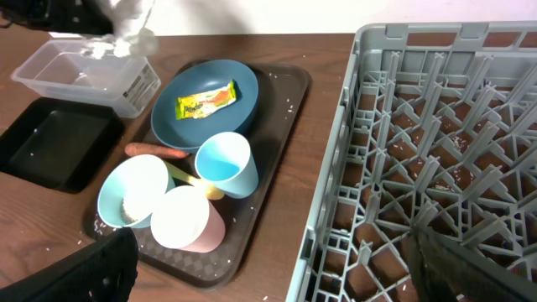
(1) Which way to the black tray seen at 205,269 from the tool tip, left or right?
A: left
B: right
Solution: A
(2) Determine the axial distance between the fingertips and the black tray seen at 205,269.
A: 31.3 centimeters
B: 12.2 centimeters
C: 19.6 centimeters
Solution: C
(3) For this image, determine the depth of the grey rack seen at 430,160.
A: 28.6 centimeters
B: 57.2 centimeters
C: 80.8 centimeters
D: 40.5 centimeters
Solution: A
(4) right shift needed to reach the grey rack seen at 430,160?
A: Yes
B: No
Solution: A
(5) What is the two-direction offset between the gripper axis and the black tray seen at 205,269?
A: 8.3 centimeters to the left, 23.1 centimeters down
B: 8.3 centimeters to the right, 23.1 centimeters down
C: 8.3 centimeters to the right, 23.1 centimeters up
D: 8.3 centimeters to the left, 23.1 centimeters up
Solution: A
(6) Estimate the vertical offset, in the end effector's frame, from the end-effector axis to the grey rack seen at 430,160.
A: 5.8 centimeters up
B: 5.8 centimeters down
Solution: B
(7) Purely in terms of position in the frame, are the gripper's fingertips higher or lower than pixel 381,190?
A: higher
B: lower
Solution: B
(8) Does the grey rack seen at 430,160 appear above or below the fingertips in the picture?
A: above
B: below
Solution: A
